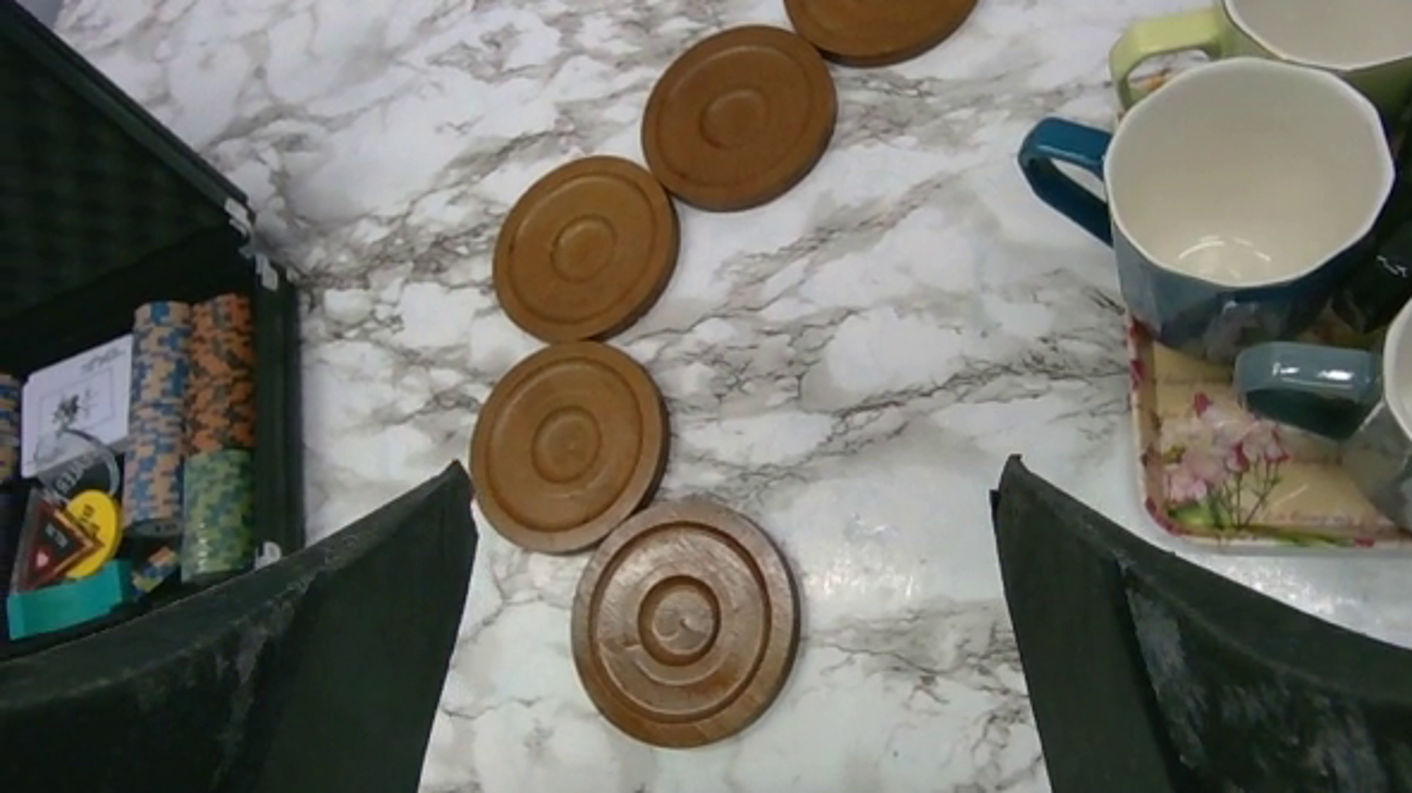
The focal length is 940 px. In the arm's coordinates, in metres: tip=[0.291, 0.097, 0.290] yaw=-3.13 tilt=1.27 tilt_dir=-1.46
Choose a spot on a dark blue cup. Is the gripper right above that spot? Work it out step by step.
Dark blue cup: at (1238, 187)
Where the gripper would land: (968, 647)
Error right in the picture ≈ 0.119 m
Error up in the picture ≈ 0.139 m
Picture right, in the arm's axes = (cos(yaw), sin(yaw)) = (cos(-3.13), sin(-3.13)) = (-1.000, -0.012)
Picture up, in the arm's axes = (-sin(yaw), cos(yaw)) = (0.012, -1.000)
Move = error right × picture right + error up × picture up = 0.119 × (-1.000, -0.012) + 0.139 × (0.012, -1.000) = (-0.117, -0.140) m
Target = tip + move = (0.291, 0.097) + (-0.117, -0.140) = (0.174, -0.043) m
Length of the move = √((-0.117)² + (-0.140)²) = 0.182 m
Lined up (within 0.02 m)? 0.182 ≥ 0.02, so no
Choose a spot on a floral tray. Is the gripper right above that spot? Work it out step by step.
Floral tray: at (1229, 478)
Where the gripper would land: (968, 647)
Error right in the picture ≈ 0.111 m
Error up in the picture ≈ 0.061 m
Picture right, in the arm's axes = (cos(yaw), sin(yaw)) = (cos(-3.13), sin(-3.13)) = (-1.000, -0.012)
Picture up, in the arm's axes = (-sin(yaw), cos(yaw)) = (0.012, -1.000)
Move = error right × picture right + error up × picture up = 0.111 × (-1.000, -0.012) + 0.061 × (0.012, -1.000) = (-0.110, -0.062) m
Target = tip + move = (0.291, 0.097) + (-0.110, -0.062) = (0.181, 0.035) m
Length of the move = √((-0.110)² + (-0.062)²) = 0.126 m
Lined up (within 0.02 m)? 0.126 ≥ 0.02, so no
